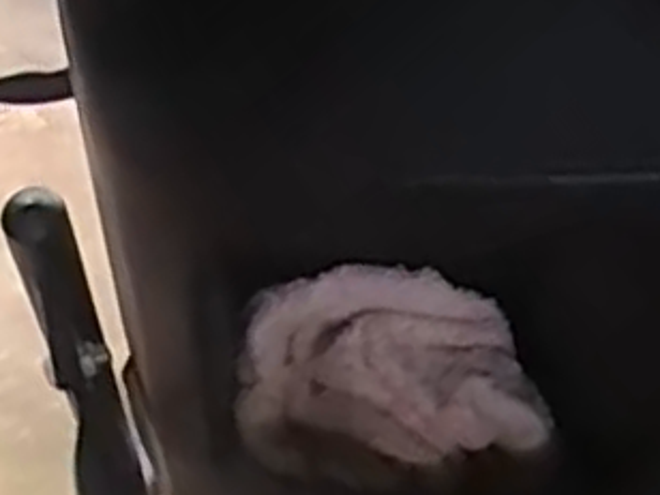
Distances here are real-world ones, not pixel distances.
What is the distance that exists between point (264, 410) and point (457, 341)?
7.2 centimetres

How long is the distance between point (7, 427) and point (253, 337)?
3.251 ft

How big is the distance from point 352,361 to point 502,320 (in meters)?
0.062

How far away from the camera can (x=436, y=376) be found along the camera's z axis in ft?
1.418

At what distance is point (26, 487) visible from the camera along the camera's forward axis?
1.292 metres

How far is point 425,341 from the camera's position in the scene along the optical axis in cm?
44.7

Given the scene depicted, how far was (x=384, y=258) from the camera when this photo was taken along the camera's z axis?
447 millimetres

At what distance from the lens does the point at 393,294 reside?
0.447 meters

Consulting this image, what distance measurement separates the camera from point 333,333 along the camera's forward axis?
0.451 m

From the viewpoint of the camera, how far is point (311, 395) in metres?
0.453

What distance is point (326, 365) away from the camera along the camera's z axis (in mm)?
444

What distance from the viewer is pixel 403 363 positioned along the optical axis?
1.424 ft

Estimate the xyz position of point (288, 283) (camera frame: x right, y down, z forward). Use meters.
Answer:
(-0.015, 0.013, 0.447)

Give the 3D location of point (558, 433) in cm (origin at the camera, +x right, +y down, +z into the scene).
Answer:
(7.5, 6.2, 43.8)

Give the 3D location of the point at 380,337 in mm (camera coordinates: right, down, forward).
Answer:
(17, 30, 437)
